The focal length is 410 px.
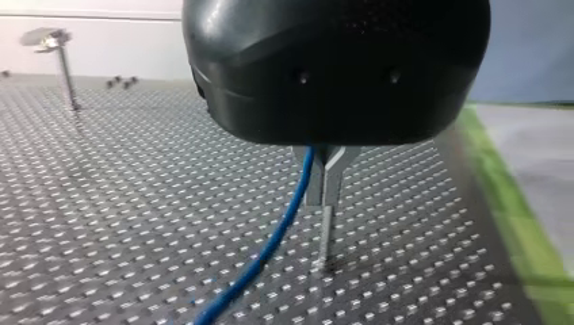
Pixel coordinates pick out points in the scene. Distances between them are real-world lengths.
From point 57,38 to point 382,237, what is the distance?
1.566 feet

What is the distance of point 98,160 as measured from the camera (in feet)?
1.554

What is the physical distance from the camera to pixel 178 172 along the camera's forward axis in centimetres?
45.3

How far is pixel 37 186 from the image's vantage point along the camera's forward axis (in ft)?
1.382

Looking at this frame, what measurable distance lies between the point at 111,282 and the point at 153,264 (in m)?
0.032

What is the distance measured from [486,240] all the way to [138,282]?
291 millimetres

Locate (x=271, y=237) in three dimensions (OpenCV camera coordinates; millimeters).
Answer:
(-17, 54, 354)

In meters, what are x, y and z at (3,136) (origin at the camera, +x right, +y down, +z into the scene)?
(-0.366, -0.050, 0.523)

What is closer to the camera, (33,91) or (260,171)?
(260,171)

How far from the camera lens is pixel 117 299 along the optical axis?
11.51 inches

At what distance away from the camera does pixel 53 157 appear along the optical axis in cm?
47.5

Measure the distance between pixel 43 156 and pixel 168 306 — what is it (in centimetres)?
30.0

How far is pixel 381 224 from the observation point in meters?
0.380

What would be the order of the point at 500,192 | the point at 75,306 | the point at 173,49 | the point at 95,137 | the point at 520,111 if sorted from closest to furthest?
the point at 75,306 < the point at 500,192 < the point at 95,137 < the point at 520,111 < the point at 173,49

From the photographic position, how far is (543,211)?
1.342 feet

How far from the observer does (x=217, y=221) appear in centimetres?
37.6

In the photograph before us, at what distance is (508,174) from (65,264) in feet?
1.491

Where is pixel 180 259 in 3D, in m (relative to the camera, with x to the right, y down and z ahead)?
(-0.089, 0.067, 0.331)

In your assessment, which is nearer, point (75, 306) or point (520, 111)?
point (75, 306)

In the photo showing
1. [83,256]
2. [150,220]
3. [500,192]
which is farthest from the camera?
[500,192]

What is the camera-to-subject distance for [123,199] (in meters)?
0.403

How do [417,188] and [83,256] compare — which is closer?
[83,256]

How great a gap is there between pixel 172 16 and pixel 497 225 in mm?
1035
